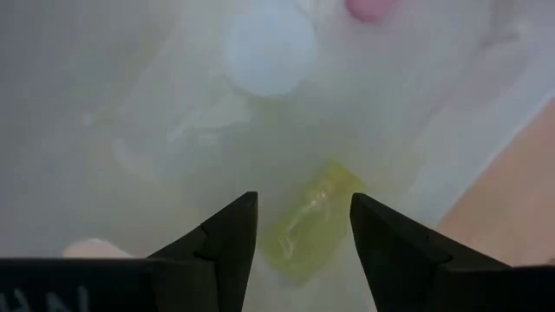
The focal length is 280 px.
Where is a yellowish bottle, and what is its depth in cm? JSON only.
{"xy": [311, 220], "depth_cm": 15.1}
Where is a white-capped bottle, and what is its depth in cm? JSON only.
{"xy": [267, 45], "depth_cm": 13.2}
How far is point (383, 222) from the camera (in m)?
0.077
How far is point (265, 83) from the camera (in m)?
0.136
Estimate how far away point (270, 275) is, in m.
0.156
